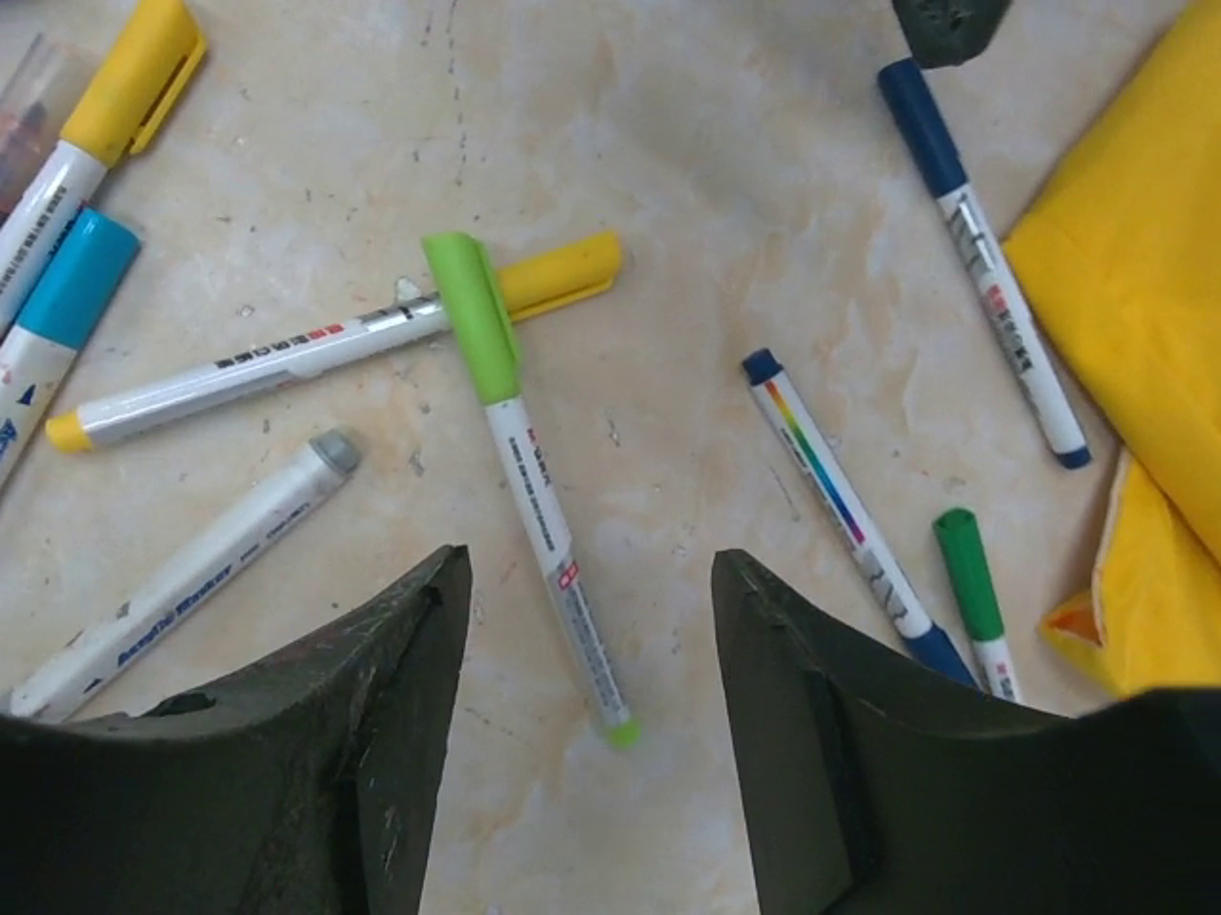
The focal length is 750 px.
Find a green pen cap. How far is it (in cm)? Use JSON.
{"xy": [956, 528], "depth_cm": 23.0}
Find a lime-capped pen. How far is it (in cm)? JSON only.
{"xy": [460, 265], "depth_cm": 17.5}
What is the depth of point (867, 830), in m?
0.067
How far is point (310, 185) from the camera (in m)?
0.186
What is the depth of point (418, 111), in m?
0.192
